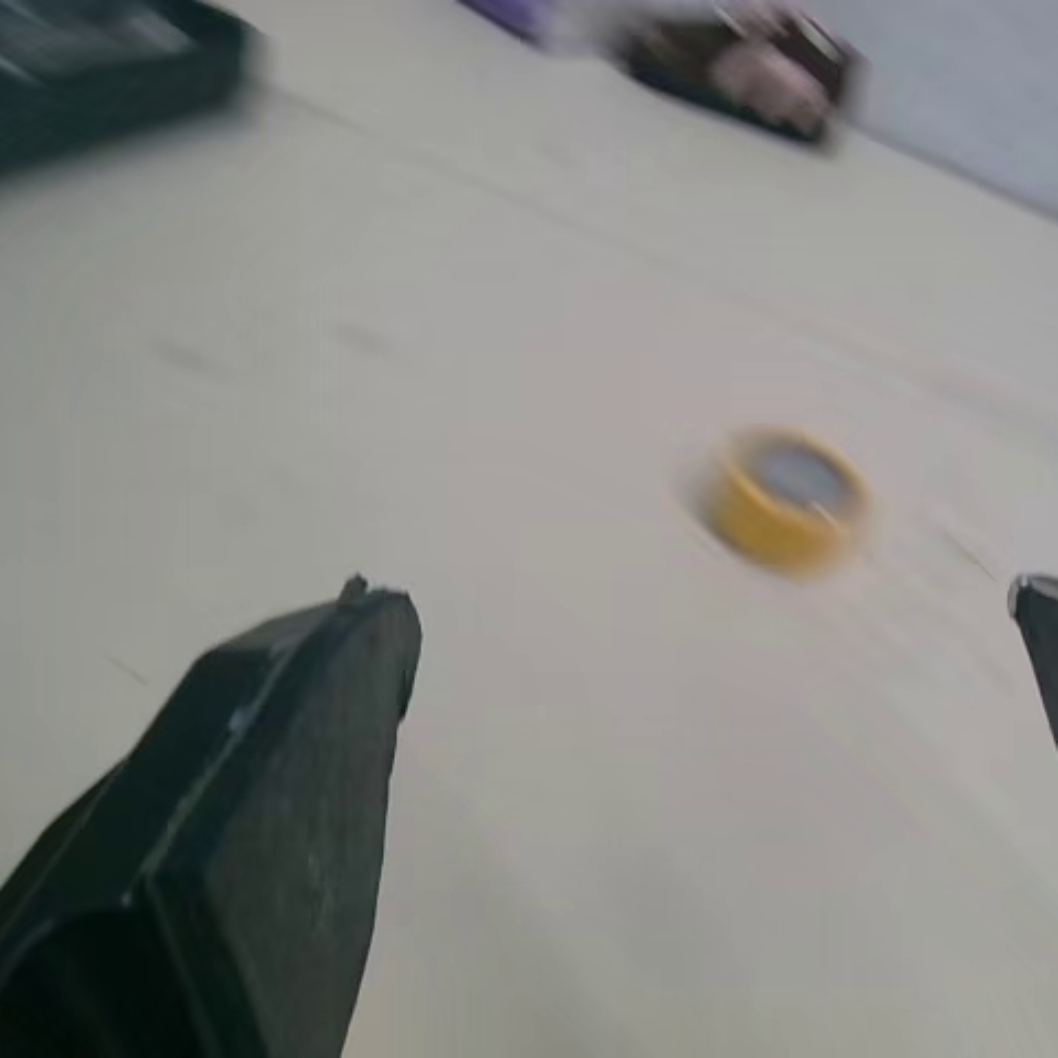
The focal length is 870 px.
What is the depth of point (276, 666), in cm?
7.0
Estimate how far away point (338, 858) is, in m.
0.074
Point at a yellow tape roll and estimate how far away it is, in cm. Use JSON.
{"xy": [790, 501], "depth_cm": 26.3}
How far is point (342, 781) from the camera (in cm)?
7.5
